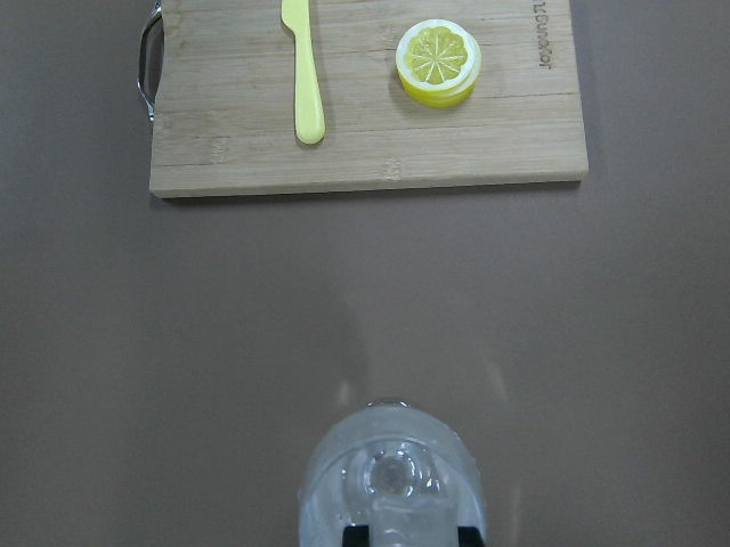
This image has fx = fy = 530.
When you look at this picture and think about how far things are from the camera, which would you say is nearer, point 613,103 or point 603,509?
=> It looks like point 603,509 is nearer.
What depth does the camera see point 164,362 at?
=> About 39.1cm from the camera.
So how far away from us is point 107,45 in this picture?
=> Roughly 44.8cm.
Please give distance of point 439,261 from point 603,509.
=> Around 20.2cm, point to point.
